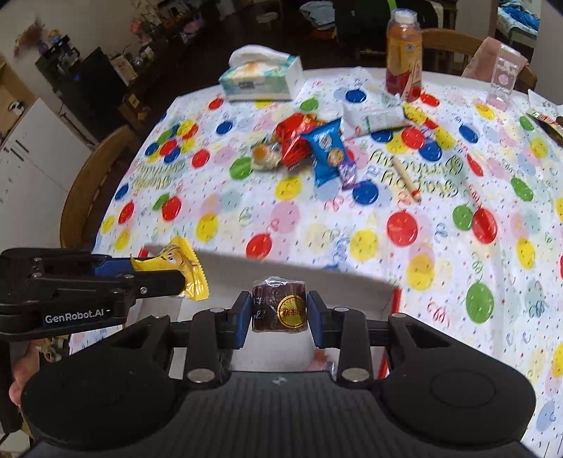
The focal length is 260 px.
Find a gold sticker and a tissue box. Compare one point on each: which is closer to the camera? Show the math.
Gold sticker: at (290, 307), depth: about 13.3 cm
Tissue box: at (253, 80), depth: about 46.7 cm
Compare the depths: 13.3 < 46.7
Closer to the camera: gold sticker
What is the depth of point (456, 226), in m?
0.300
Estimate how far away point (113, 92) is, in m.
1.765
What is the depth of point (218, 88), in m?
0.601
